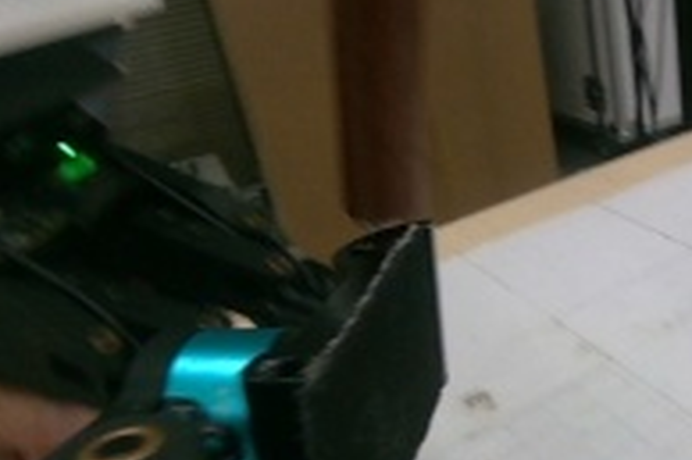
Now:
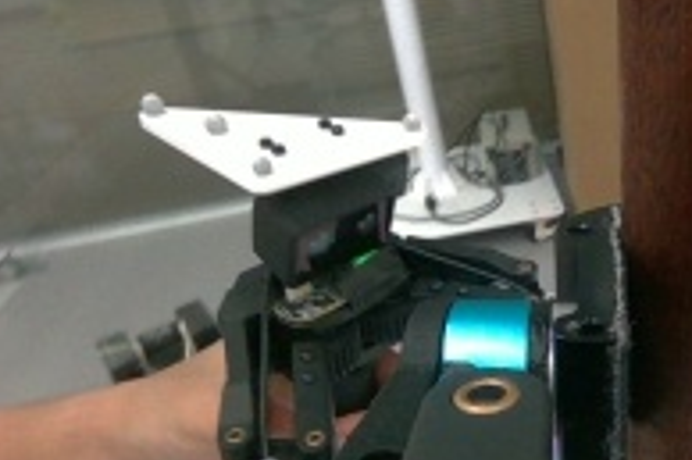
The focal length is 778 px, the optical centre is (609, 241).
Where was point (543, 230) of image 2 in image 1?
hidden
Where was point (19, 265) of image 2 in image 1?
out of view
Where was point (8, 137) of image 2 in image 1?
out of view
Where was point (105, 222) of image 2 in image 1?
out of view
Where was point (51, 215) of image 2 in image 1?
out of view
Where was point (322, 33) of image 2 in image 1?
out of view
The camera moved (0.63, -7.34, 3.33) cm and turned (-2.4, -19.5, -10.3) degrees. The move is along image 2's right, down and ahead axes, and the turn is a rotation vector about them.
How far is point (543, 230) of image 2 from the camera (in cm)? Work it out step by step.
Match in image 1: hidden, so can't triangulate
Estimated depth: about 216.8 cm
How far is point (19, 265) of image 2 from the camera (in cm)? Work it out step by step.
Match in image 1: out of view, so can't triangulate
Estimated depth: about 247.3 cm
